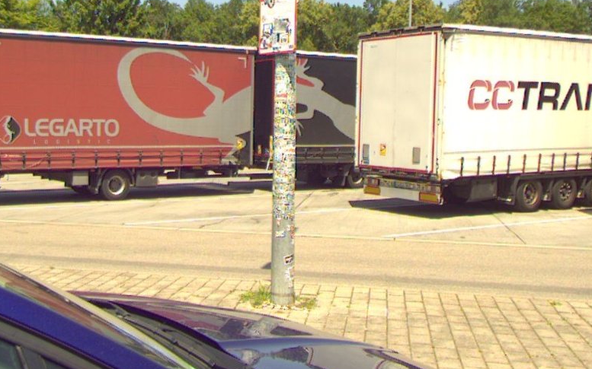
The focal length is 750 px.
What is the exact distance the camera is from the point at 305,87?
22.4 meters

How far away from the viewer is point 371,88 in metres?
17.8

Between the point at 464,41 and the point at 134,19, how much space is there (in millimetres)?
31339

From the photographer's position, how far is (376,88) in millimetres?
17688

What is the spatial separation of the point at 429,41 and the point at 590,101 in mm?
5895

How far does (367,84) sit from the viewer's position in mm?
17833

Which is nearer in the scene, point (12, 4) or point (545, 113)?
point (545, 113)

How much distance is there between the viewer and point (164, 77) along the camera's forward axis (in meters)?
19.4

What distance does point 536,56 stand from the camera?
1833 centimetres

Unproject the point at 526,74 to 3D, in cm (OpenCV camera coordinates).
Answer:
(516, -245, 1810)

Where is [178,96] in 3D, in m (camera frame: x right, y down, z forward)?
(-3.16, -2.25, 19.66)

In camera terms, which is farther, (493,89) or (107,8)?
(107,8)

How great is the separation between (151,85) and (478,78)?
794 cm

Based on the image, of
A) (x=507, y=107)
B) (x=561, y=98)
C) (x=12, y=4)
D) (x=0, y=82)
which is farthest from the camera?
(x=12, y=4)

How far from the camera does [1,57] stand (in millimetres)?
16599

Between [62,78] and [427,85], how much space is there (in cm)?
847

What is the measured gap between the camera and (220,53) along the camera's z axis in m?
20.4

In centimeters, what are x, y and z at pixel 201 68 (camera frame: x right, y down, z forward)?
(-259, -301, 2010)

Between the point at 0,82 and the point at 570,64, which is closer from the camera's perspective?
the point at 0,82

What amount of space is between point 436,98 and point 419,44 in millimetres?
1191

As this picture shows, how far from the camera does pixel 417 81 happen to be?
54.6 ft

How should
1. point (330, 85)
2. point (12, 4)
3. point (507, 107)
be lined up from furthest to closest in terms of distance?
1. point (12, 4)
2. point (330, 85)
3. point (507, 107)

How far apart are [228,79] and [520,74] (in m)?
7.40
